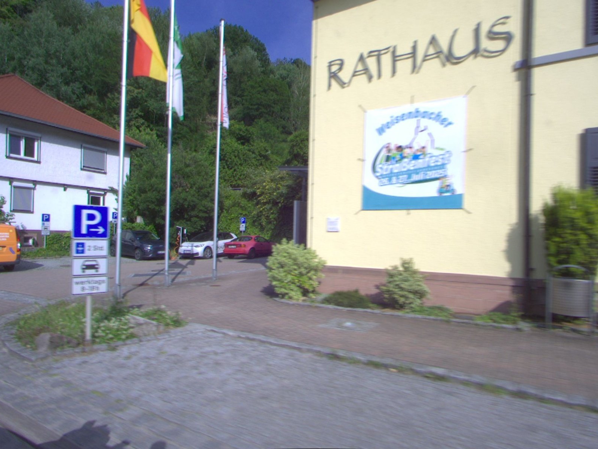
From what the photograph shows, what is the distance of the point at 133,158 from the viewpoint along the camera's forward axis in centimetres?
3294

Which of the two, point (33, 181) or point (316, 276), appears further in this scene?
point (33, 181)

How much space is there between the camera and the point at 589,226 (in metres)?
5.03

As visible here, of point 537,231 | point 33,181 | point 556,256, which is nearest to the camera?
point 556,256

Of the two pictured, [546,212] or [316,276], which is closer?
[546,212]

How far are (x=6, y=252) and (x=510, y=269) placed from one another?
16680 mm

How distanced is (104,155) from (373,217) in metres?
23.4

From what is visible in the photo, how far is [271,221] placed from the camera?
24991 mm

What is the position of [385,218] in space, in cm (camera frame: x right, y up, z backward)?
(176, 12, -741)

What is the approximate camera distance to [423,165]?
6.99 m

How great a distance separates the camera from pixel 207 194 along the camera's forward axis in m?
24.5

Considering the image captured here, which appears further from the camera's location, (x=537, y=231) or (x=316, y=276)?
(x=316, y=276)

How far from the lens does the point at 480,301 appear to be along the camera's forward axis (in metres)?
6.29

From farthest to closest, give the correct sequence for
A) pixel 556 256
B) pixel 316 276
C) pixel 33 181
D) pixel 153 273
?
pixel 33 181 > pixel 153 273 > pixel 316 276 > pixel 556 256

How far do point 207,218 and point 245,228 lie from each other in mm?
2629

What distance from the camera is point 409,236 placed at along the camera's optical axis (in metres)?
7.13

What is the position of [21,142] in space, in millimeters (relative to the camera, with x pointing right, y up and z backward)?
(-18262, 5180, -25173)

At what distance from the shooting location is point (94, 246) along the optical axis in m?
4.89

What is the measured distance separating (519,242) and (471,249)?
761 mm

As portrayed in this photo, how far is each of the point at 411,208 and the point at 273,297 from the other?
3.58m

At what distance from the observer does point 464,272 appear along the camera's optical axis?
6553 mm

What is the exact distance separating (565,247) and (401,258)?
2.75m

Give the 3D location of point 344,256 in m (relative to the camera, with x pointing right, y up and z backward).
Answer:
(0.98, -0.66, -7.90)
